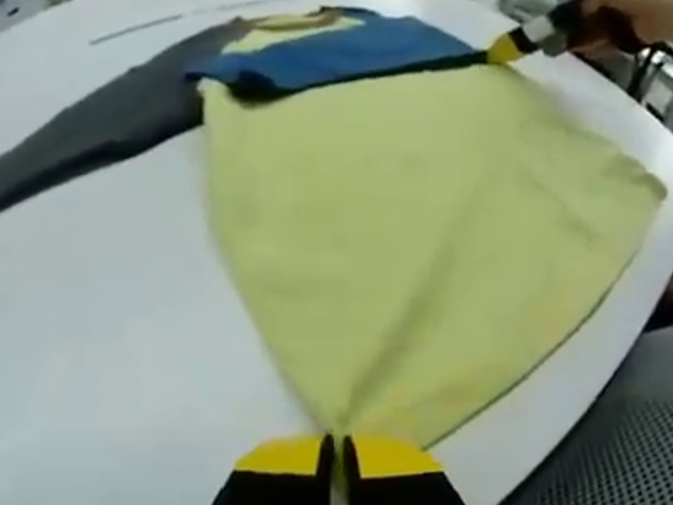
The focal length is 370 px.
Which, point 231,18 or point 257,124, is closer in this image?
point 257,124

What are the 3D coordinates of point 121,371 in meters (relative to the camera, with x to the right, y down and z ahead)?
(-0.085, 0.046, 0.124)

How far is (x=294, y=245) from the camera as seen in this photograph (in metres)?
0.168

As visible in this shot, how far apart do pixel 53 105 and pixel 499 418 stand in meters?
0.401

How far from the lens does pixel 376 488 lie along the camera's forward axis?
76mm

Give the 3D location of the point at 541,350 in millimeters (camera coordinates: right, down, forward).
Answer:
(94, 43, 148)

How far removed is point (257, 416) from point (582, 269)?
0.189 meters

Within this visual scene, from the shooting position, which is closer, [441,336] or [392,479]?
[392,479]

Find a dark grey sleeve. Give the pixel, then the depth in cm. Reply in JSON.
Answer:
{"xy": [48, 159], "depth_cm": 19.2}

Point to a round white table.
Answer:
[21, 374]

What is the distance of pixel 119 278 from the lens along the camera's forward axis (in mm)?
149

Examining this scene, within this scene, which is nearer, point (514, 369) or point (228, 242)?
point (514, 369)

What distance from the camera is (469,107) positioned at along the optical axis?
276 millimetres

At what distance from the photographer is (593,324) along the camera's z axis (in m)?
0.162

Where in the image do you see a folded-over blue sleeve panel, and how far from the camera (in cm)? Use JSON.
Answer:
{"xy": [338, 49], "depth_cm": 31.1}

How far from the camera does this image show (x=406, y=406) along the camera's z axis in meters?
0.128

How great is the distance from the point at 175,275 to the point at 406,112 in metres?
0.193

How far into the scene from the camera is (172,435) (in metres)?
0.112

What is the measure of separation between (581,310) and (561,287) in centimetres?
1.7

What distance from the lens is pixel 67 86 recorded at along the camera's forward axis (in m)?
0.271
